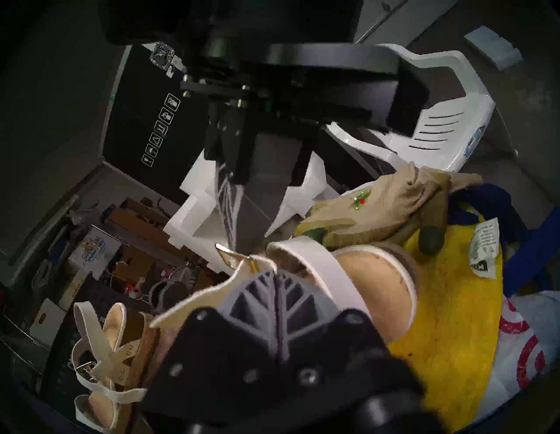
greater camera distance (the spot at pixel (160, 188), the spot at pixel (91, 70)) ... spot at pixel (91, 70)
depth reading for the spot at pixel (149, 246) (m) ... 2.35
which farther the spot at pixel (110, 224) or the spot at pixel (445, 48) ... spot at pixel (110, 224)
